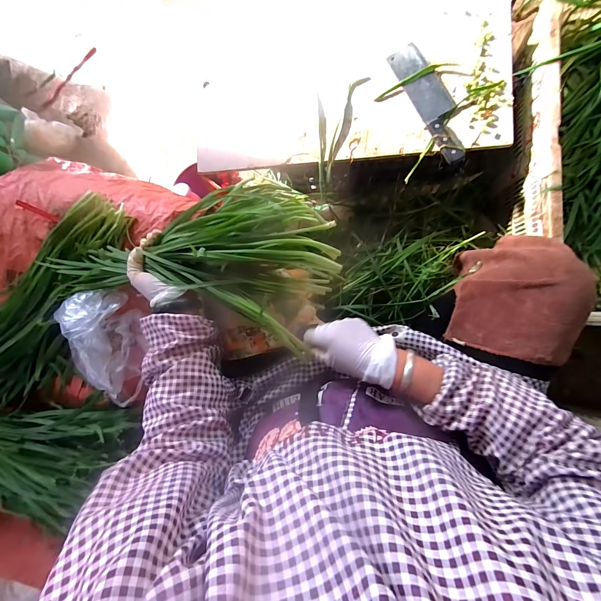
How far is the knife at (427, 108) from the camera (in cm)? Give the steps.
Edges: (400, 48), (464, 158)
Real span across the view ≈ 25.5 cm
Span in the image = √((464 − 400)² + (158 − 48)²) = 127 px
Focal length ≈ 290 px
Depth = focal length × real span / span in the image = 290 × 25.5 / 127 = 58.2 cm
